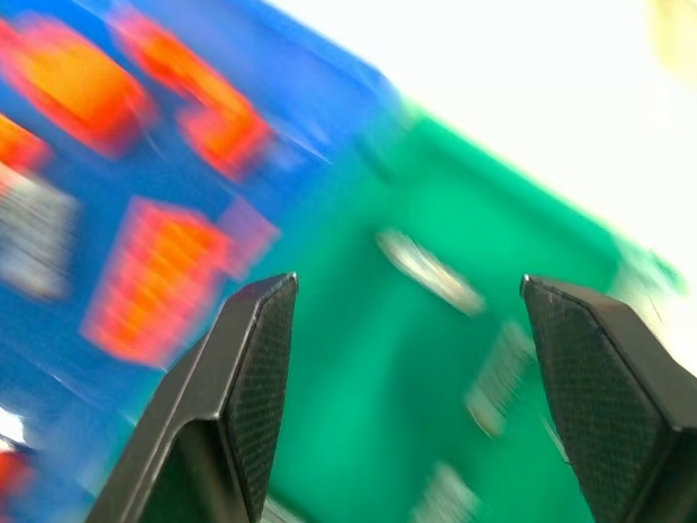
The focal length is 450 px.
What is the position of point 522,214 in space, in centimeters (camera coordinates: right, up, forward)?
(8.7, 2.4, 22.2)

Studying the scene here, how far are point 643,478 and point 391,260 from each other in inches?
5.94

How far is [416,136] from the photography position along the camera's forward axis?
0.219 m

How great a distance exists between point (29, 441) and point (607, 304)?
196 millimetres

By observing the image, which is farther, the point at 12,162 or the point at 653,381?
the point at 12,162

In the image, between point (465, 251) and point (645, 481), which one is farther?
point (465, 251)

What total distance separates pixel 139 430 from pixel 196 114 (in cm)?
18.0

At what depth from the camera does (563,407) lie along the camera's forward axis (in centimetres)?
8.3

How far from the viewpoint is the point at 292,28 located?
0.216 meters

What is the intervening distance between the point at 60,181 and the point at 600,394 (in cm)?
21.1

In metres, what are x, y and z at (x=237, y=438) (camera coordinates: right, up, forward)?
(-0.015, -0.025, 0.062)

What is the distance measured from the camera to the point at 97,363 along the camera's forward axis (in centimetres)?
17.5

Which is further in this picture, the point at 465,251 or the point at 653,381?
the point at 465,251

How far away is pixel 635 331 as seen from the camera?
7.1 centimetres

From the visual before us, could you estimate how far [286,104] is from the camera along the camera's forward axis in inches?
8.29

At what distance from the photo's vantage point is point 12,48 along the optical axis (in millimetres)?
195

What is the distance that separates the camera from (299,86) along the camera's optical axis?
0.212 m

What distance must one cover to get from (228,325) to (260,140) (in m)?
0.152

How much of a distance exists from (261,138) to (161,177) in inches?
1.91

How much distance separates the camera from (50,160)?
0.625 feet

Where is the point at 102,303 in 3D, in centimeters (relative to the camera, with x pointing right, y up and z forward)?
(-10.1, -1.7, 18.0)
